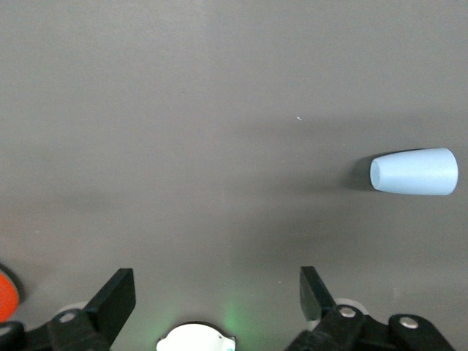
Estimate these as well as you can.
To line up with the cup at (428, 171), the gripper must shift right.
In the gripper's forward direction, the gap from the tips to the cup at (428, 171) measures 262 millimeters.
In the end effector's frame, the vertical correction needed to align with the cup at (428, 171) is 50 millimeters up.
